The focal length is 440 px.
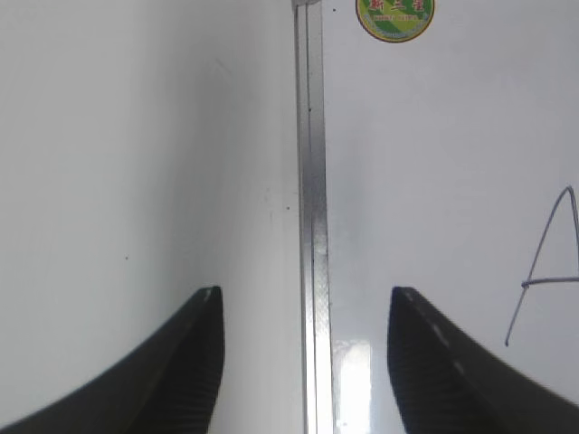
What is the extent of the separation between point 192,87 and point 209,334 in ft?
0.799

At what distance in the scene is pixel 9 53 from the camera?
1.032 ft

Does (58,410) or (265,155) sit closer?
(58,410)

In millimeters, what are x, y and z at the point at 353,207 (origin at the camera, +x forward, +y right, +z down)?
(303, 43, 4)

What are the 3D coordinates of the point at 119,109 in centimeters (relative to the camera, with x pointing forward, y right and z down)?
(31.1, -11.8, -6.4)

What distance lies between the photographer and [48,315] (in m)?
0.301

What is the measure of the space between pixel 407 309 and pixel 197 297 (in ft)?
0.161

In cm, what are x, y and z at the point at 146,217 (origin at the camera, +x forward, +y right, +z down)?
(30.6, -9.8, 1.0)

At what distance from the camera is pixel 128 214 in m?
0.306

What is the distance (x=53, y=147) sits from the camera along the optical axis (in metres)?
0.309

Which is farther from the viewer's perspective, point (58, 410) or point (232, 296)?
point (232, 296)

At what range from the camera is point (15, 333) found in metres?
0.300

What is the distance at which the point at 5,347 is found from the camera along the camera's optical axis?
0.980ft

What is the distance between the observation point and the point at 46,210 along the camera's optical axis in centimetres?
30.6

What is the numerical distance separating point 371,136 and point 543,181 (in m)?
0.119

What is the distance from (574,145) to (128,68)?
0.311 m

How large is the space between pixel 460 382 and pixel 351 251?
0.741ft

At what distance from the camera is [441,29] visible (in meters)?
0.311

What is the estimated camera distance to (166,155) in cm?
30.9

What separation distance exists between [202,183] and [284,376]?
0.141 metres
